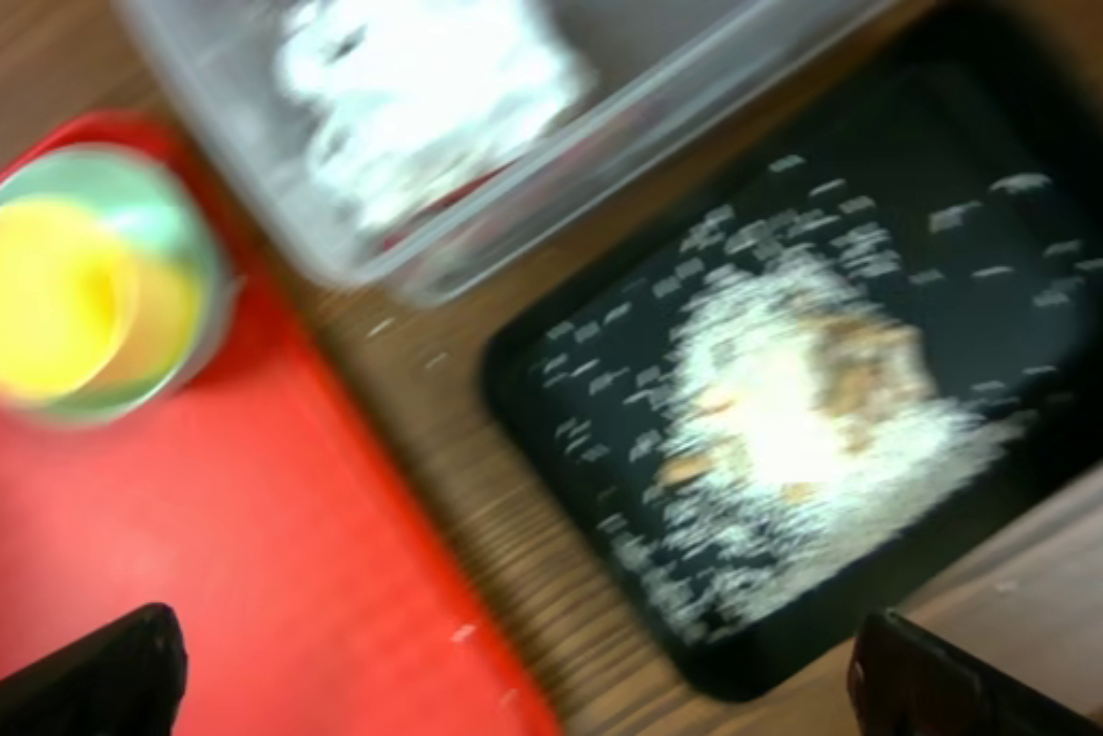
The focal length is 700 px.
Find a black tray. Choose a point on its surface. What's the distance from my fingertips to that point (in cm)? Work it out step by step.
Where the fingertips would meet: at (514, 642), depth ≈ 9.5 cm
Black tray: at (960, 115), depth ≈ 31.1 cm
Forward = object depth - fingertip depth = 31.1 - 9.5 = 21.6 cm
Right of the fingertips ≈ 20.0 cm
Down from the fingertips ≈ -15.7 cm
Total distance = √(forward² + right² + down²) = √(21.6² + 20.0² + (-15.7)²) = 33.4 cm
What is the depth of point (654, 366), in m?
0.324
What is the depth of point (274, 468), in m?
0.342
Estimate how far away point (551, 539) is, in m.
0.332
